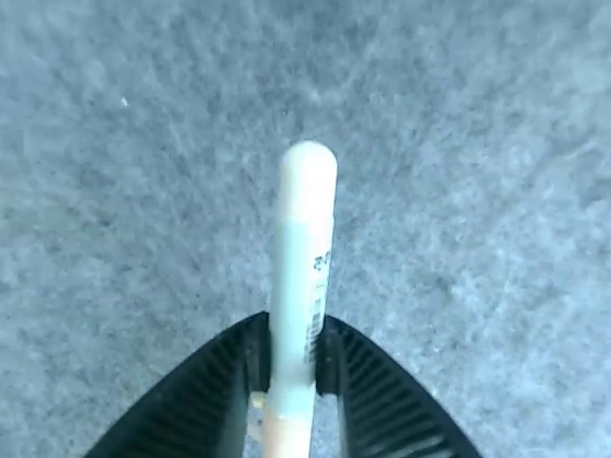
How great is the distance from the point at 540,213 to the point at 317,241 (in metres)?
0.081

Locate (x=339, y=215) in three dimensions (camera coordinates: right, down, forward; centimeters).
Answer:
(1.0, -0.4, 14.8)

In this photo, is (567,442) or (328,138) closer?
(328,138)

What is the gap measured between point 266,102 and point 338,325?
0.214 ft

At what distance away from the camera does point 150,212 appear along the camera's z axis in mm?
148

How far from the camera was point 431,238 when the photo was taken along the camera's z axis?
14.9 cm

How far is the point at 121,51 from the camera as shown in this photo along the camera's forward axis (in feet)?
0.445

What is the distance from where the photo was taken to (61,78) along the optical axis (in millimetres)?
138

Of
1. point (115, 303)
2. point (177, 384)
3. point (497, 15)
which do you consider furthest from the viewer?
point (115, 303)

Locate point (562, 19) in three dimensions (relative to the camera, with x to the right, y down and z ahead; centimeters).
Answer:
(7.0, -5.7, 13.2)

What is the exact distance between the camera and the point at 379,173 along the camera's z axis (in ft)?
0.473

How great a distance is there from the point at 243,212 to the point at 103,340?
62 millimetres

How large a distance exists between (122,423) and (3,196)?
9.3cm

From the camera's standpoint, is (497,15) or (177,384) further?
(497,15)

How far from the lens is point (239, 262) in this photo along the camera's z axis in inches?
5.97

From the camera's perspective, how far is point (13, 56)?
0.136 meters

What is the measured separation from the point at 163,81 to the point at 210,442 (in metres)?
0.096

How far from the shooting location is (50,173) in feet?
0.475

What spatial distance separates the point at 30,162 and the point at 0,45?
1.25 inches

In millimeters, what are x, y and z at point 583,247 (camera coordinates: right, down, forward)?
(86, 6, 150)

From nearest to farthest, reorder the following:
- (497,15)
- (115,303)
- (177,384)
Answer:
1. (177,384)
2. (497,15)
3. (115,303)

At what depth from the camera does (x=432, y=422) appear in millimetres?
87

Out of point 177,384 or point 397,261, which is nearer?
point 177,384
